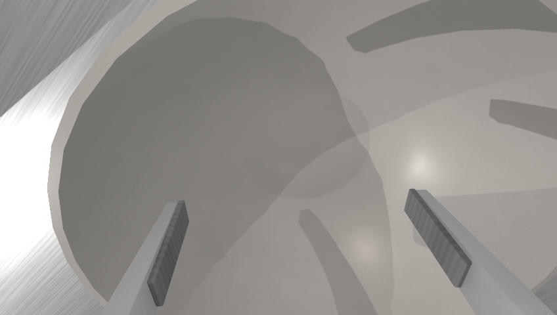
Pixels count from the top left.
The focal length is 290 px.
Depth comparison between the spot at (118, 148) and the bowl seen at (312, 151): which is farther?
the bowl seen at (312, 151)

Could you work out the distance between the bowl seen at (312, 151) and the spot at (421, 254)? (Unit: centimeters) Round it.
8 centimetres

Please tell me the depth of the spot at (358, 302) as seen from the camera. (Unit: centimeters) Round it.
17 centimetres

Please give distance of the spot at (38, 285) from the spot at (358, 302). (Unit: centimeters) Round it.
25 centimetres

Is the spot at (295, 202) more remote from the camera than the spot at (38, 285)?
no

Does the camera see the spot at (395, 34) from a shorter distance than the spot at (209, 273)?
yes

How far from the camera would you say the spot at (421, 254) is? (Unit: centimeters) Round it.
16 centimetres

